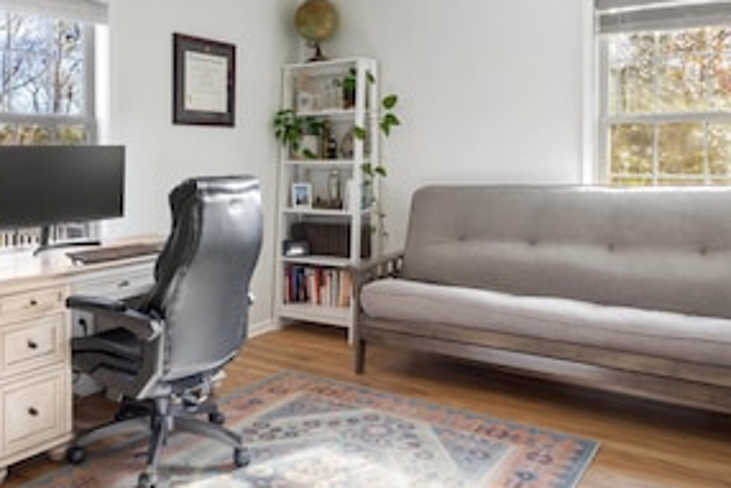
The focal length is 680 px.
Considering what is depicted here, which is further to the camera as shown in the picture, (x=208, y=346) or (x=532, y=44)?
(x=532, y=44)

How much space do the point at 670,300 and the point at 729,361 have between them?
0.59 metres

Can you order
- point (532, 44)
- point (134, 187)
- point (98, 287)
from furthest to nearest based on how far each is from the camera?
point (532, 44) > point (134, 187) > point (98, 287)

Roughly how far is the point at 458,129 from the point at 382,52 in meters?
0.74

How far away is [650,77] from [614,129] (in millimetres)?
316

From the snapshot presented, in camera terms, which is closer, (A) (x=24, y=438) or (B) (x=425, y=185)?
(A) (x=24, y=438)

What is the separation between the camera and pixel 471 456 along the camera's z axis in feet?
9.54

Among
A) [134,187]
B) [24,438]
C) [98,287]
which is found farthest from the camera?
[134,187]

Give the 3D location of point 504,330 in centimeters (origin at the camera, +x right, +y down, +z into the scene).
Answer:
(59, 38, 344)

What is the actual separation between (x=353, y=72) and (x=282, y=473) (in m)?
2.72

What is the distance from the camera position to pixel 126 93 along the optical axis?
334cm

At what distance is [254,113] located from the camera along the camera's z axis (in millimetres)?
4360

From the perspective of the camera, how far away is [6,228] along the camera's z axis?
2.57 metres

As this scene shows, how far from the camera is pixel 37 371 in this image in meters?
2.36

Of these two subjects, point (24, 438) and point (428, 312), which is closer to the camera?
point (24, 438)

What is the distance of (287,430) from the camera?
2.98 metres

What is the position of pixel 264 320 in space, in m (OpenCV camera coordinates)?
(-0.70, 0.50, 4.55)

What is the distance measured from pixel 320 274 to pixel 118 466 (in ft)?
7.21

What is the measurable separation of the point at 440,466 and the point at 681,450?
101 centimetres

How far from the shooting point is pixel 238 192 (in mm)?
2386

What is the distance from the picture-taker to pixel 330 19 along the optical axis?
4.52 meters

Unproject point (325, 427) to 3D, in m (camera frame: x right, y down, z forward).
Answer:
(-0.21, 0.77, 3.04)

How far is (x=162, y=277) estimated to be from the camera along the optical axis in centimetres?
227
